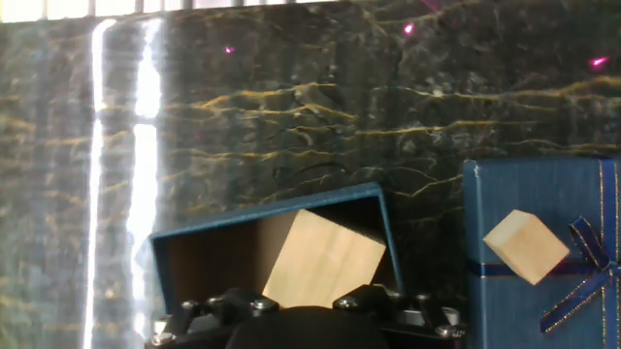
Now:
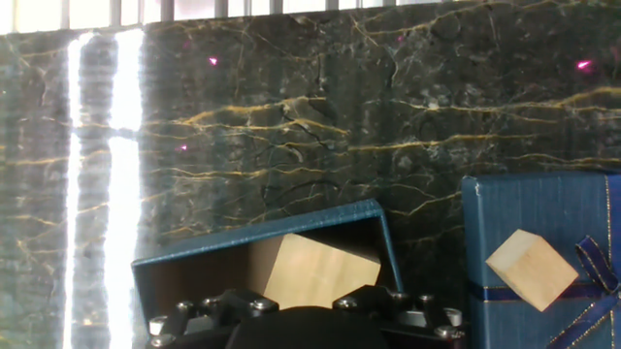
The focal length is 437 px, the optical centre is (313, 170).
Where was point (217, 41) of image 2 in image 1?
[234, 29]
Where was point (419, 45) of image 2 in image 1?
[426, 34]
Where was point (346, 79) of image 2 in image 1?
[355, 66]
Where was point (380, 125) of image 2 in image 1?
[386, 111]
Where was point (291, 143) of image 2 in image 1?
[301, 127]
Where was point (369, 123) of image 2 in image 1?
[375, 109]
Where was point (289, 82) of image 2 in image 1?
[301, 69]
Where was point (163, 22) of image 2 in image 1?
[184, 10]
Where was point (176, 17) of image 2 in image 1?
[195, 6]
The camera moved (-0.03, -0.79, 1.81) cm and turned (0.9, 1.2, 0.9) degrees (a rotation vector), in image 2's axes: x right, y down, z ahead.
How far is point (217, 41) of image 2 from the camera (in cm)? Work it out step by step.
Same point in image 1: (234, 29)
Lens distortion: small
With the camera's turn undone = (234, 29) rotated by (-0.9, -1.2, -0.9) degrees = (223, 37)
Disparity in x = 223 - 217 = 6 px, too small to triangulate
Depth by eye ≈ 31.3 cm
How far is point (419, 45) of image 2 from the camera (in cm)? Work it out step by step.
Same point in image 1: (426, 34)
Lens distortion: small
With the camera's turn undone = (426, 34) rotated by (-0.9, -1.2, -0.9) degrees = (414, 40)
Disparity in x = 414 - 419 = -5 px, too small to triangulate
Depth by eye ≈ 30.1 cm
